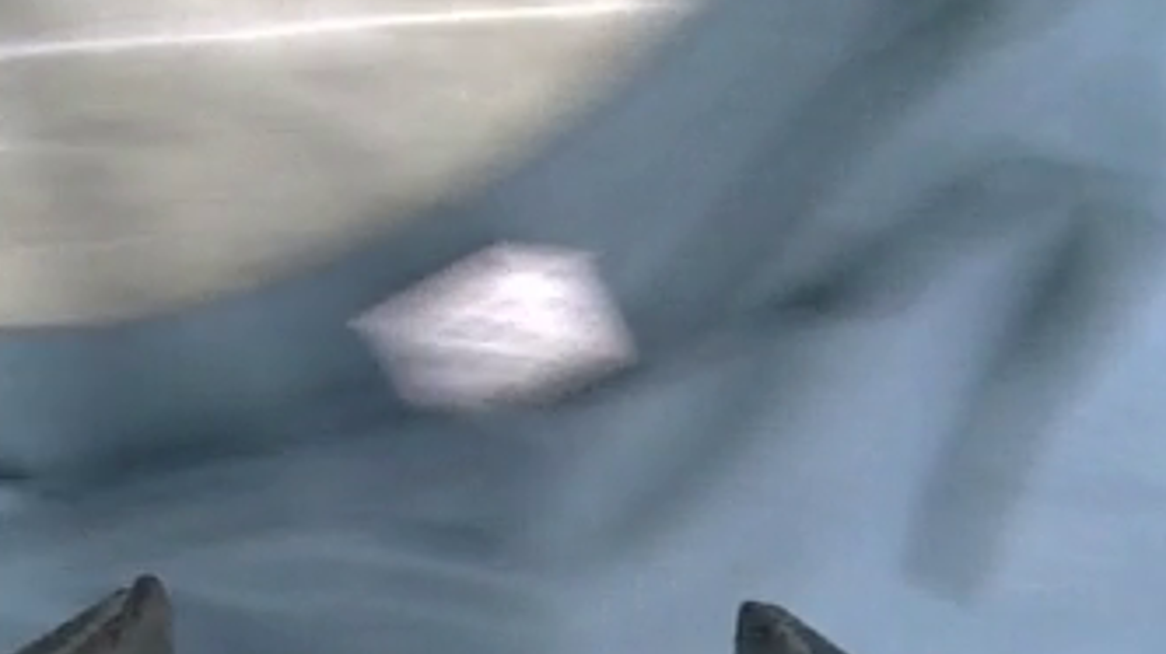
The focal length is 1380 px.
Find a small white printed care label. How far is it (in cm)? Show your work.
Pixel: (519, 323)
Opposite edges: (397, 386), (603, 283)
Size in pixels = sqrt((603 - 397)^2 + (386 - 283)^2) = 230 px
True size ≈ 3.5 cm
Depth = focal length * true size / size in pixels = 1380 * 3.5 / 230 = 21.0 cm
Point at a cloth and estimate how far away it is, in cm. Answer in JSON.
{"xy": [901, 218], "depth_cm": 21.8}
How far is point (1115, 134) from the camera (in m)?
0.223
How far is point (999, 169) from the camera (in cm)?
22.0
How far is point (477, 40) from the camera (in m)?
0.185
